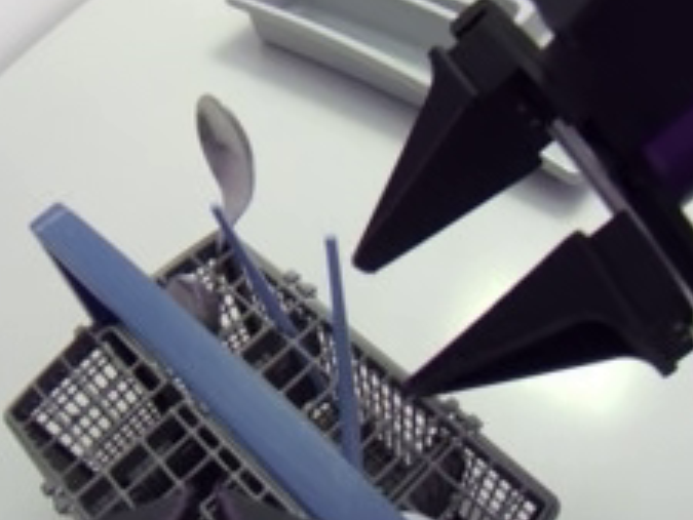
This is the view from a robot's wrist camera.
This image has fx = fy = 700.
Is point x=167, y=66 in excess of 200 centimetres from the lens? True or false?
false
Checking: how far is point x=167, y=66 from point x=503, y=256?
Measured in 3D, the distance from point x=167, y=66 to point x=503, y=256 is 37.3 centimetres.
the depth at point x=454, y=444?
Point x=454, y=444 lies at roughly 29.7 centimetres from the camera.
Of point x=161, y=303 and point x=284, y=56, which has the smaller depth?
When point x=161, y=303 and point x=284, y=56 are compared by distance to the camera, the closer is point x=161, y=303.
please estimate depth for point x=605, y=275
The depth of point x=605, y=275 is 17.0 centimetres.
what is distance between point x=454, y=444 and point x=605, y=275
Point x=454, y=444 and point x=605, y=275 are 15.0 centimetres apart.
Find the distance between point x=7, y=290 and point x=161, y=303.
Point x=7, y=290 and point x=161, y=303 sit about 35.4 centimetres from each other.
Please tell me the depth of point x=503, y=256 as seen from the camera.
By my estimate, point x=503, y=256 is 47.6 centimetres from the camera.
